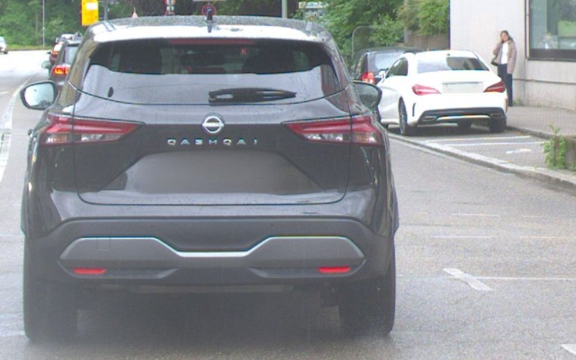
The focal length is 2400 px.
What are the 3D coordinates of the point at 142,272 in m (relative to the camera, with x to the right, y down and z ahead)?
(-0.65, 0.41, 10.74)

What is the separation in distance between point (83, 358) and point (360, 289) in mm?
1347

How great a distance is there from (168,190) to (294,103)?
69 cm

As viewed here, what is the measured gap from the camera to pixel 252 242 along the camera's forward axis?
10622mm

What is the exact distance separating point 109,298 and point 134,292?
1.16 ft

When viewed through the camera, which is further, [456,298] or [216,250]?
[456,298]

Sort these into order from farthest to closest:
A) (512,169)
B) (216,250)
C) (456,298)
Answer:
(512,169) → (456,298) → (216,250)

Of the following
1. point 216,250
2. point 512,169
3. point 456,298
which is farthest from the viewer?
point 512,169

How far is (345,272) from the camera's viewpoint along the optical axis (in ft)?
35.5

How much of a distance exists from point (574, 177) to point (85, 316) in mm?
18166

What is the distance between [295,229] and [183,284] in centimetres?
56

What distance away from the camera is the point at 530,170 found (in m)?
29.9

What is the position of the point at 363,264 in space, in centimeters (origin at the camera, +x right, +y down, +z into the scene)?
(34, 37, 1077)

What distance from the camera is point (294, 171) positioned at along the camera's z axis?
10.7 metres

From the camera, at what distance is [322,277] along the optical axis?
1081 cm

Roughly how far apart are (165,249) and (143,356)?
22.5 inches

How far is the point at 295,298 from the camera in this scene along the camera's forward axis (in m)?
10.9

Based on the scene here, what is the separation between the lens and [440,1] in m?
58.8

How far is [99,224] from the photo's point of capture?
1075cm

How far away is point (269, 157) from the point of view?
10779 millimetres

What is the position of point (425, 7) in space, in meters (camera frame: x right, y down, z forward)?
(3.50, -4.36, 60.77)

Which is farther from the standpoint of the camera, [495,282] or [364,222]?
[495,282]

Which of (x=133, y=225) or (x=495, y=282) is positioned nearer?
(x=133, y=225)
